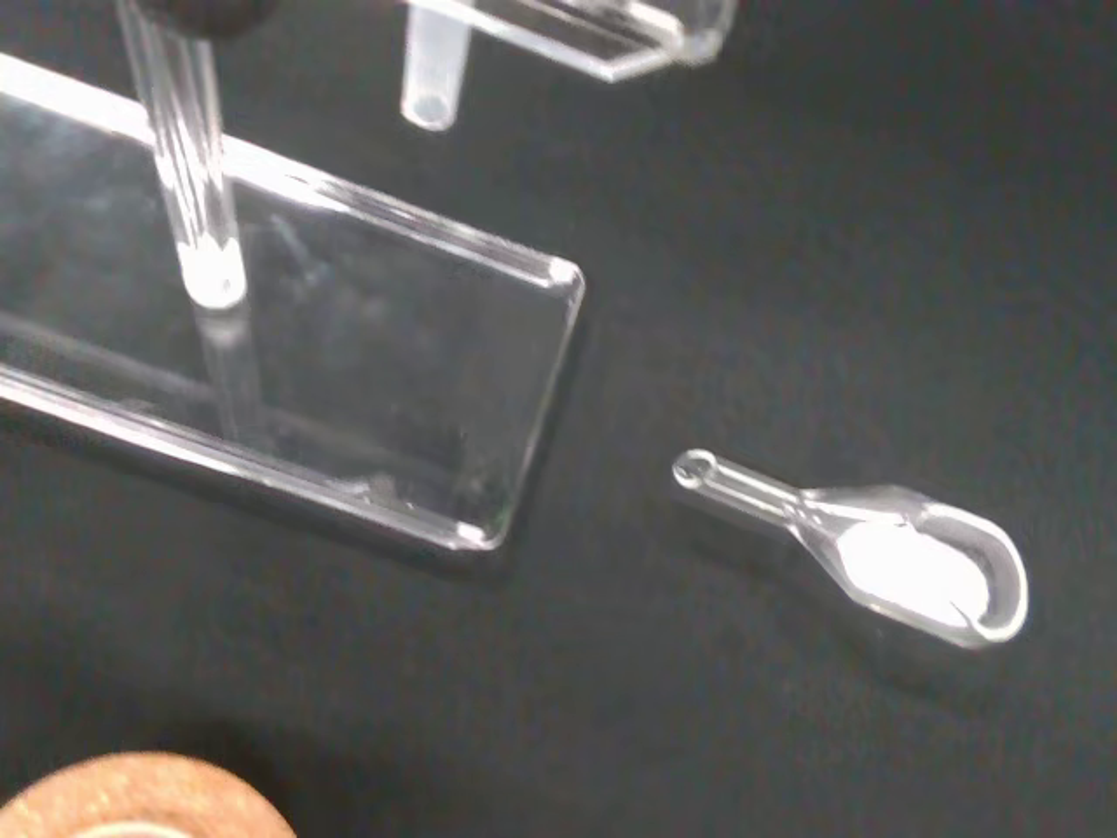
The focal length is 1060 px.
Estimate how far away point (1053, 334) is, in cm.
36.4
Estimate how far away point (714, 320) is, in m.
0.338
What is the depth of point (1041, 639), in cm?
31.8
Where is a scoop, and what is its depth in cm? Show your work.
Pixel: (917, 559)
Endpoints: (675, 460), (1027, 605)
Span in the image = sqrt((1027 - 675)**2 + (605 - 460)**2) = 381 px
Real span ~ 10.8 cm
Distance from the camera = focal length * real span / span in the image = 1060 * 10.8 / 381 = 30.0 cm
